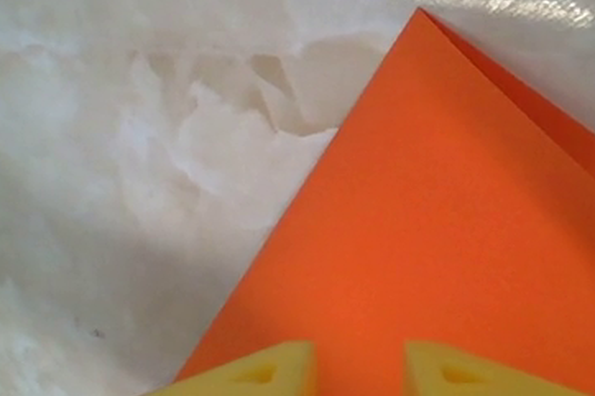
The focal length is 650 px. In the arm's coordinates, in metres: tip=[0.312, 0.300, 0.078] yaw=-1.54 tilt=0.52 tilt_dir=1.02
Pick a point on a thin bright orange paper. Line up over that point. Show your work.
Thin bright orange paper: pixel (449, 222)
Spot straight below the gripper: (479, 233)
Gap right in the image ~ -0.007 m
Gap up in the image ~ 0.001 m
Image right, in the arm's axes = (cos(yaw), sin(yaw)) = (cos(-1.54), sin(-1.54)) = (0.031, -1.000)
Image up, in the arm's axes = (-sin(yaw), cos(yaw)) = (1.000, 0.031)
Move = gap right * image right + gap up * image up = -0.007 * (0.031, -1.000) + 0.001 * (1.000, 0.031) = (0.001, 0.007) m
Target = tip + move = (0.312, 0.300) + (0.001, 0.007) = (0.313, 0.307) m
Length of the move = sqrt(0.001**2 + 0.007**2) = 0.007 m
Lined up already (within 0.02 m)? 0.007 < 0.02, so yes
